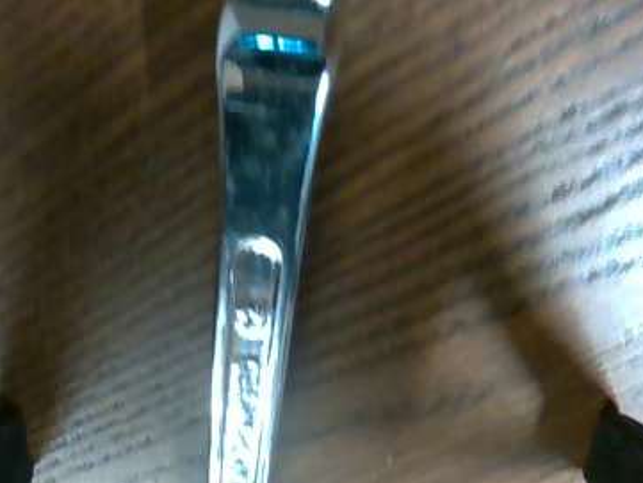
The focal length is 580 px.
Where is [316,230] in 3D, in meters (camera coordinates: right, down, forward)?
(-0.001, -0.002, 0.080)

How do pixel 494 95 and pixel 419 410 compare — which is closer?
pixel 494 95

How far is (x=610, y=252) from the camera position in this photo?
83 mm

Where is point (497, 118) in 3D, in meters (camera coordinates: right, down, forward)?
(0.023, -0.016, 0.075)

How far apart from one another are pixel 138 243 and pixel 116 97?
21 millimetres

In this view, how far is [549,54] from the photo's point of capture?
72 mm

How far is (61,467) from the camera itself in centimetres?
10.0

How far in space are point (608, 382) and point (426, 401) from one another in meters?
0.03

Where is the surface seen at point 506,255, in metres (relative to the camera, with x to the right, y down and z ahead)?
(0.026, 0.002, 0.083)

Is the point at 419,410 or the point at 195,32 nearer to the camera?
the point at 195,32

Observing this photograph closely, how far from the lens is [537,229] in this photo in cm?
8.1

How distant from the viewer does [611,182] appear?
0.258 feet

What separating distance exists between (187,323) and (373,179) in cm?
3.6

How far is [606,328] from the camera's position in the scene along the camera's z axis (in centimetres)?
8.9

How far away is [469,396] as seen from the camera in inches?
3.69

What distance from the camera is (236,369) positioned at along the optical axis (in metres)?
0.09

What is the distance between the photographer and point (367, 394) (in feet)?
0.31

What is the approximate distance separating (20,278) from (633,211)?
8.8 cm

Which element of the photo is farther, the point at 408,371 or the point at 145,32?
the point at 408,371

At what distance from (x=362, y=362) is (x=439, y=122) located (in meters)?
0.04
